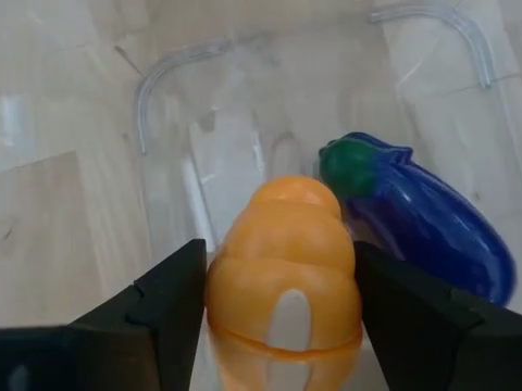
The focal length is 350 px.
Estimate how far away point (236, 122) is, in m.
0.14
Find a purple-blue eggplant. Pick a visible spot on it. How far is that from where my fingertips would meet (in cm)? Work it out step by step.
Where the fingertips would meet: pixel (285, 260), depth ~ 11.0 cm
Purple-blue eggplant: pixel (436, 222), depth ~ 9.8 cm
Ahead = object depth - fingertip depth = 9.8 - 11.0 = -1.2 cm
Right of the fingertips ~ 4.1 cm
Down from the fingertips ~ -1.3 cm
Total distance = sqrt(ahead**2 + right**2 + down**2) = sqrt((-1.2)**2 + 4.1**2 + (-1.3)**2) = 4.5 cm
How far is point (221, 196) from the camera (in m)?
0.14
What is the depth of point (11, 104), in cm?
15.1
